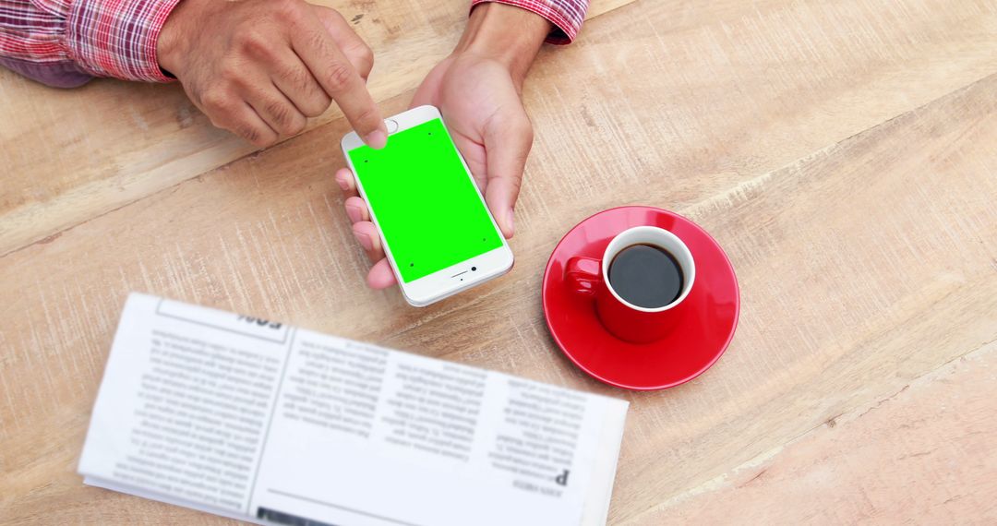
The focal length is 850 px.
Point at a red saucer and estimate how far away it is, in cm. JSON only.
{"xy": [659, 353], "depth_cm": 60.8}
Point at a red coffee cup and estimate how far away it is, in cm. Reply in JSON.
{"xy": [618, 307], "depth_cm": 56.9}
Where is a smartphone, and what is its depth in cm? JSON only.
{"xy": [427, 209], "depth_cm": 60.9}
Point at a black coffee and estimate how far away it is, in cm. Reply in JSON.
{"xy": [646, 276], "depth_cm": 59.1}
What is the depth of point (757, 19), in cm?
71.6
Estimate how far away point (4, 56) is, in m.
0.664
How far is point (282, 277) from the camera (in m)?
0.639
